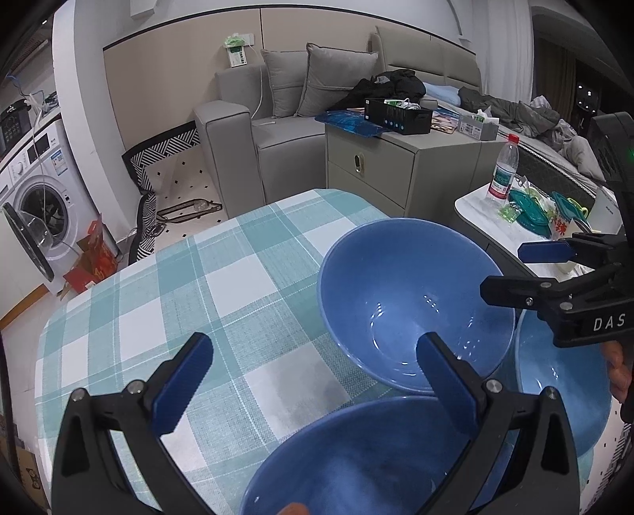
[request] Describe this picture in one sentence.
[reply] Grippers are around several blue bowls at a table with a teal and white checked cloth, in a room with a grey sofa, a bed and a washing machine.
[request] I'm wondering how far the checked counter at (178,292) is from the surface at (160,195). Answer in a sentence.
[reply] The checked counter at (178,292) lies at a distance from the surface at (160,195) of about 156.7 cm.
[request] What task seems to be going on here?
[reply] Blue bowls seem to be being handled with grippers, perhaps to stack or separate them.
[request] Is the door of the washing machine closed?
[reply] No, it's open.
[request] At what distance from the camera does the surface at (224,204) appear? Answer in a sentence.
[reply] Seen from the camera, the surface at (224,204) lies at a depth of 100.6 cm.
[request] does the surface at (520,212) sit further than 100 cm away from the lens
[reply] no
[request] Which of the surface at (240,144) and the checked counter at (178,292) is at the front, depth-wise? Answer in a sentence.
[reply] Of the surface at (240,144) and the checked counter at (178,292), the shallower in depth is the checked counter at (178,292).
